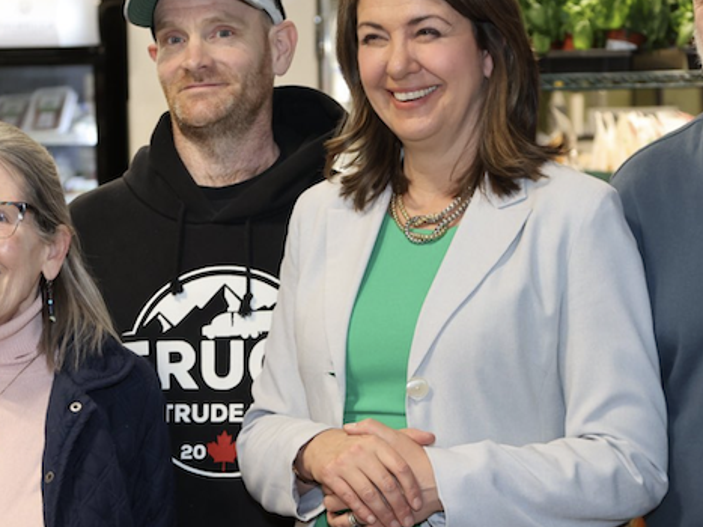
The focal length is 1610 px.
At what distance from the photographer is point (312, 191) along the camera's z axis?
224cm

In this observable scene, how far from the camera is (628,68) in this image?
4.11m

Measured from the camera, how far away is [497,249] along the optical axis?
2.01 m

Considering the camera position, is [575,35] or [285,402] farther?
[575,35]

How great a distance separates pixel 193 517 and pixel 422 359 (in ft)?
1.78

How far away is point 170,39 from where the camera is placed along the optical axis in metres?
2.52

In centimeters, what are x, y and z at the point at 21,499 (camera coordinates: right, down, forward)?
(-42, 30, 205)

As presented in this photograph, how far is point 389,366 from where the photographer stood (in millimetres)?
2041

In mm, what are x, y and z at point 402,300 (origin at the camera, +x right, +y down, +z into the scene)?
(65, 47, 2061)

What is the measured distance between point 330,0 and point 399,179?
18.3 ft

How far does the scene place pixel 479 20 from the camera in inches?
83.0

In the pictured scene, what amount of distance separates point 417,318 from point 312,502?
267 millimetres

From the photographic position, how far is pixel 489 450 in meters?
1.90

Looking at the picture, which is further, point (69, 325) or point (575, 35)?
point (575, 35)

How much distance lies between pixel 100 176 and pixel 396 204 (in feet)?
17.5

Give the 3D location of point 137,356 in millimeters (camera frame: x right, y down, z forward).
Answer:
(-289, 125, 2186)

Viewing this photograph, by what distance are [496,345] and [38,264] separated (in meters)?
0.62

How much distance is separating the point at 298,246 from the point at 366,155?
0.16 metres

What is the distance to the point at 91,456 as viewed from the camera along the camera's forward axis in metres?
2.07

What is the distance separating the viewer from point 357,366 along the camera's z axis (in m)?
2.06

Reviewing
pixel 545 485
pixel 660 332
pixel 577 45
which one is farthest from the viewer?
pixel 577 45

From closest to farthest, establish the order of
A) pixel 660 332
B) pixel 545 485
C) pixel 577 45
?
pixel 545 485, pixel 660 332, pixel 577 45

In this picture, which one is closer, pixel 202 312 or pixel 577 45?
pixel 202 312
